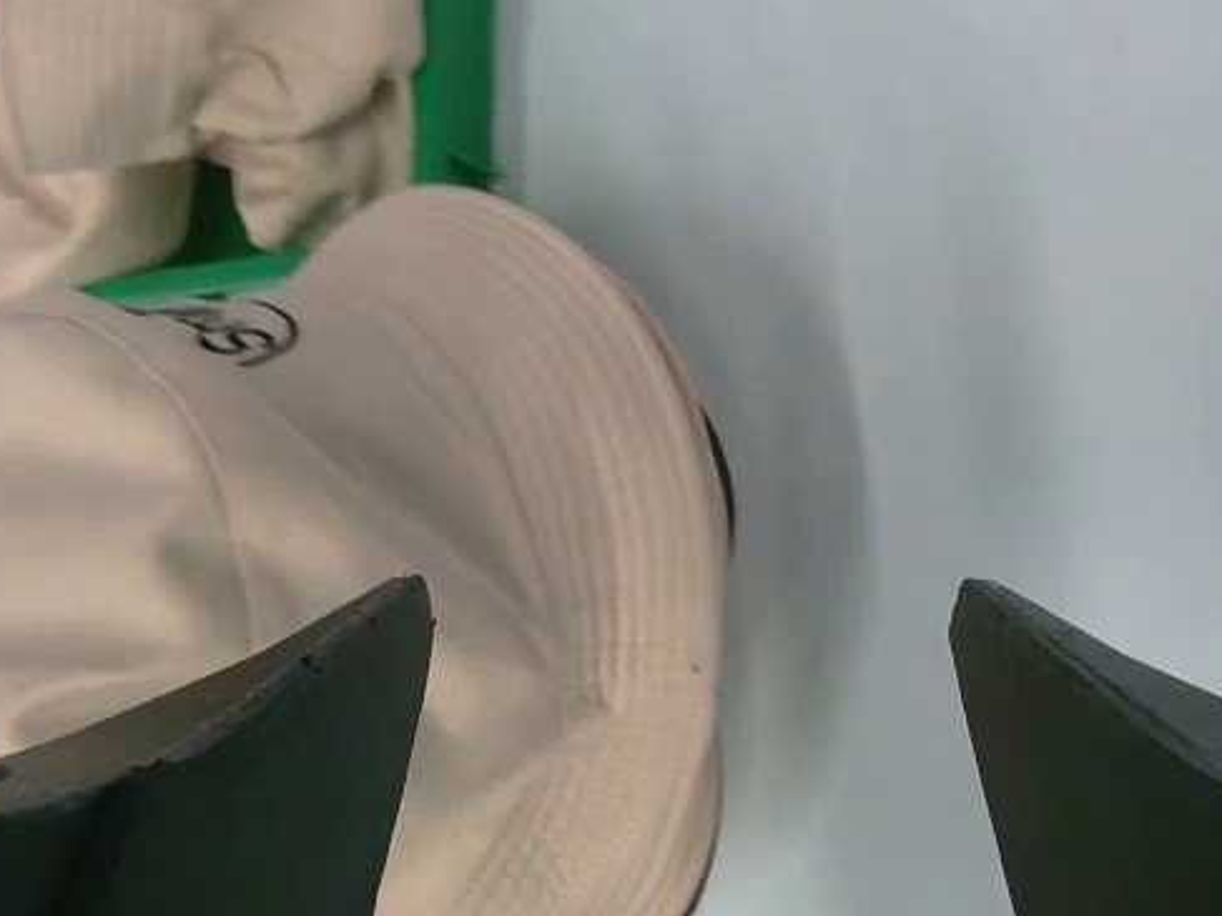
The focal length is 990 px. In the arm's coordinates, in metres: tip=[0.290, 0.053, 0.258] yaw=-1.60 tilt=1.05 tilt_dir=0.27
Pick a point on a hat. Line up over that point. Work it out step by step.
Hat: at (131, 495)
Going straight down, the gripper lands at: (984, 570)
Error right in the image ~ -0.123 m
Error up in the image ~ 0.017 m
Image right, in the arm's axes = (cos(yaw), sin(yaw)) = (cos(-1.60), sin(-1.60)) = (-0.029, -1.000)
Image up, in the arm's axes = (-sin(yaw), cos(yaw)) = (1.000, -0.029)
Move = error right * image right + error up * image up = -0.123 * (-0.029, -1.000) + 0.017 * (1.000, -0.029) = (0.021, 0.123) m
New position = tip + move = (0.290, 0.053) + (0.021, 0.123) = (0.311, 0.176) m
Distance to move = sqrt(0.021**2 + 0.123**2) = 0.125 m
Lined up to begin with (within 0.02 m)? 0.125 >= 0.02, so no
